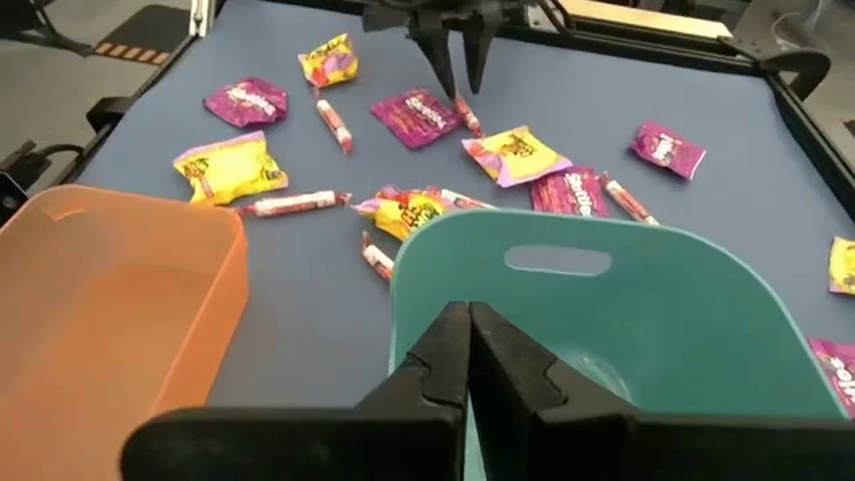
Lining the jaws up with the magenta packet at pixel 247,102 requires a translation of 19.5 centimeters to the left and 3.6 centimeters up.
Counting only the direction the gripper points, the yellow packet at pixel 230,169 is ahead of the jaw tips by 25.5 centimeters.
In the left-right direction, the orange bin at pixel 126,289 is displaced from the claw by 22.2 centimeters to the left.
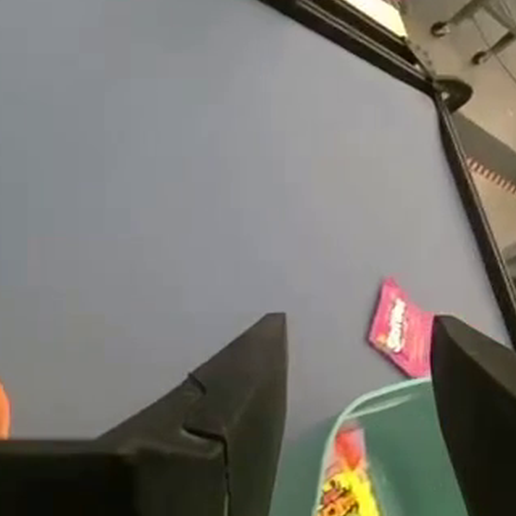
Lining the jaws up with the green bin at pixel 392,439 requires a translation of 4.1 centimeters to the right and 19.6 centimeters down.
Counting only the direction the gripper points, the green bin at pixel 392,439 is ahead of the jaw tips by 19.0 centimeters.
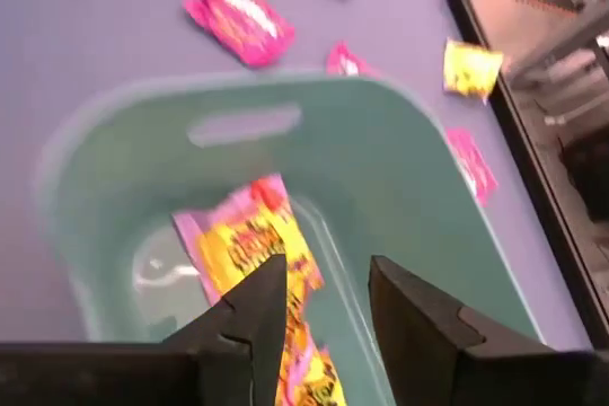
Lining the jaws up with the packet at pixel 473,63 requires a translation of 19.1 centimeters to the right and 6.1 centimeters up.
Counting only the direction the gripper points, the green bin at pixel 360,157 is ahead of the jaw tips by 12.7 centimeters.
